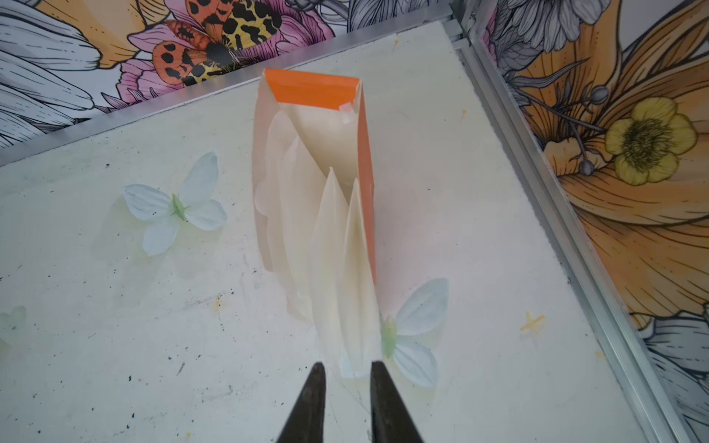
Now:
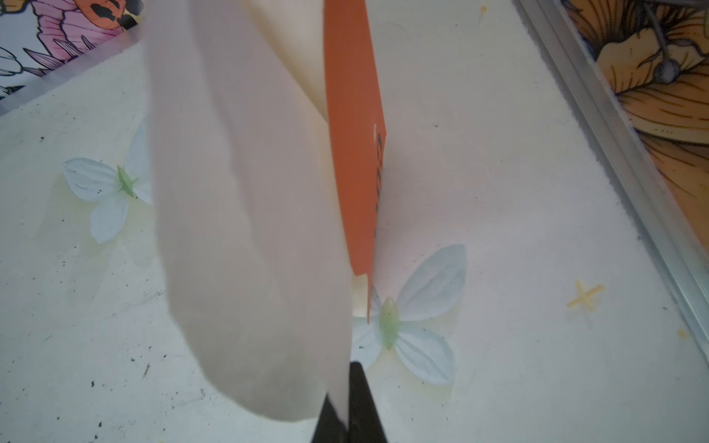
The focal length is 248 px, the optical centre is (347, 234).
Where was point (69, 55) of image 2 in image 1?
[134, 100]
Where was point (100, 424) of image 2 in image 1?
[133, 415]
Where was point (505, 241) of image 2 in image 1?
[477, 278]
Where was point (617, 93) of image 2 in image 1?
[557, 176]
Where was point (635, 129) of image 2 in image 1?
[570, 202]
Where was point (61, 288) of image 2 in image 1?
[109, 292]
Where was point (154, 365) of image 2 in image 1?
[189, 364]
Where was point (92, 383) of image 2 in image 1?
[129, 378]
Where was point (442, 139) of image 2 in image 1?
[433, 199]
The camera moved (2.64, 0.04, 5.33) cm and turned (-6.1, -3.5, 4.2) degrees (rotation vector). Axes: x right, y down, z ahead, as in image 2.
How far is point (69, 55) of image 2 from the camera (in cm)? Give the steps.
In image 1: (134, 100)
Lens distortion: small, but non-square pixels can throw off triangulation
Depth by eye: about 25.3 cm
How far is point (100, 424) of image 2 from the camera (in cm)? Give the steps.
In image 1: (133, 415)
Lens distortion: small, but non-square pixels can throw off triangulation
Depth by eye: about 19.1 cm
